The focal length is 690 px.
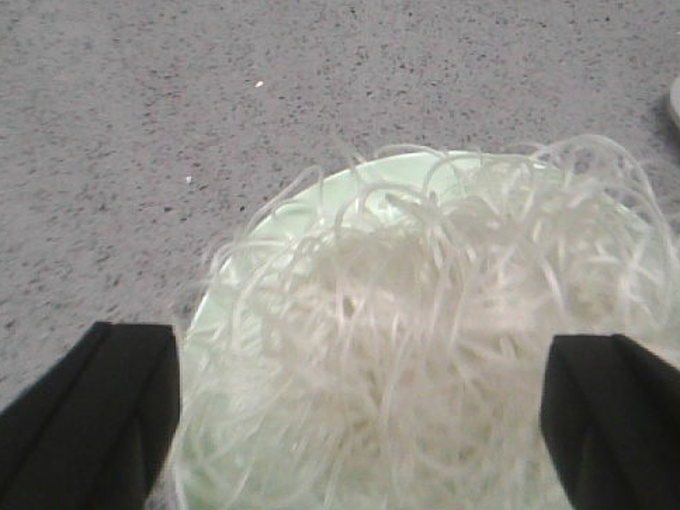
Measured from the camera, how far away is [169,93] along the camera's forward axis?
1.065 ft

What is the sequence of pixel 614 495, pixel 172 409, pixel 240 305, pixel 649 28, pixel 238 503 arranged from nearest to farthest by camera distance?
pixel 614 495 → pixel 172 409 → pixel 238 503 → pixel 240 305 → pixel 649 28

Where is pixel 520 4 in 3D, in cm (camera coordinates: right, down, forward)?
(9.0, -12.5, 33.7)

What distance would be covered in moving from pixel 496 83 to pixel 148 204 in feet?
0.539

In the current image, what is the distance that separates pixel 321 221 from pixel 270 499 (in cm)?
10.1

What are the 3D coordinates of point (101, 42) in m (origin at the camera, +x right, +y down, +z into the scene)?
(-0.119, -0.106, 0.346)

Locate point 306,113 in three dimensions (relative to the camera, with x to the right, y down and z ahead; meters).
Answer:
(-0.015, -0.065, 0.311)

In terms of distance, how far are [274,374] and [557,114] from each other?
0.548 ft

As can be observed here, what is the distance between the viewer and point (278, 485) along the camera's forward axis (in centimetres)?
22.3

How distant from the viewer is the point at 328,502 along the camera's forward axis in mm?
218

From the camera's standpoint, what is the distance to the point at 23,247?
0.287m

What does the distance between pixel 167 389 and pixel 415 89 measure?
238 millimetres

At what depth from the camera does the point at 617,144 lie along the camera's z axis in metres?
0.288

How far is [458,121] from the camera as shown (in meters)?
0.302

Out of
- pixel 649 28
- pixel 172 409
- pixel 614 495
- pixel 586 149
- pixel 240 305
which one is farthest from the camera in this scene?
pixel 649 28

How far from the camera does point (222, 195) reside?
292 millimetres

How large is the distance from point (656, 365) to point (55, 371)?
0.266ft

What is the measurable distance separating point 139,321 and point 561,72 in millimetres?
213

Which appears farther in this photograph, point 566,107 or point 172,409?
point 566,107

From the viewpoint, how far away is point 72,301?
0.273 meters

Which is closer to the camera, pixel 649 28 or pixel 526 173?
pixel 526 173

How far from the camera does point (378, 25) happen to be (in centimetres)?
33.7

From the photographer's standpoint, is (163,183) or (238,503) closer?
(238,503)
